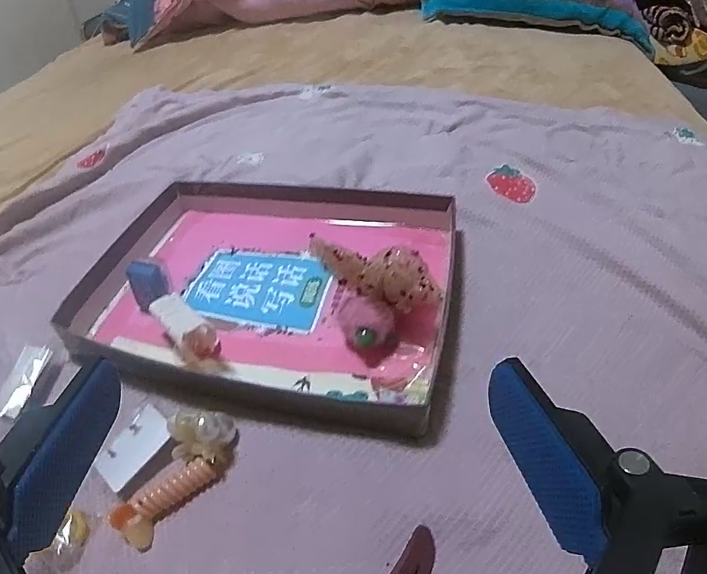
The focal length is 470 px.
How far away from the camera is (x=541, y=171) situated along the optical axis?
499 millimetres

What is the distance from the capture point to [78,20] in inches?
87.53

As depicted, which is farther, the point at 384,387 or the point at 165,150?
the point at 165,150

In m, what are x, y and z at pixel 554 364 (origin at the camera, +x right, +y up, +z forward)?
(0.147, -0.059, 0.318)

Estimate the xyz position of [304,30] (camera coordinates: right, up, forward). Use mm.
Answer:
(-118, 677, 1101)

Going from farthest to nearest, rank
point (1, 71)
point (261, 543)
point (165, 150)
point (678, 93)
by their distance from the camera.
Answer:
point (1, 71), point (678, 93), point (165, 150), point (261, 543)

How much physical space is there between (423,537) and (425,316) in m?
0.178

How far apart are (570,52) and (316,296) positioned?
852mm

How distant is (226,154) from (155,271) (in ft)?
0.855

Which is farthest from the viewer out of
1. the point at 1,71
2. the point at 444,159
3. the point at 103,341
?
the point at 1,71

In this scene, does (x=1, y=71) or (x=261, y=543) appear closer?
(x=261, y=543)

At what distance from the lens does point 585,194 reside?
1.512 ft

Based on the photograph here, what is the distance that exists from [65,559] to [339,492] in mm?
186

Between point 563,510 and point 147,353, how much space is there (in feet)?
1.136

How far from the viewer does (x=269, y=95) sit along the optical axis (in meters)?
0.694

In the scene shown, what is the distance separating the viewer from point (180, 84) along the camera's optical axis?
0.873 metres

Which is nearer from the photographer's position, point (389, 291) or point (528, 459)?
point (528, 459)

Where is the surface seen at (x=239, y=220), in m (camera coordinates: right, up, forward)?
(-0.121, 0.069, 0.481)

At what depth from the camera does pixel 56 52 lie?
2162mm

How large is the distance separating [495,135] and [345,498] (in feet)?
1.581

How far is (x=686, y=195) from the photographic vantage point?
44.3cm

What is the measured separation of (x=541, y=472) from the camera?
9.1 cm

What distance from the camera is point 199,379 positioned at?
0.303m
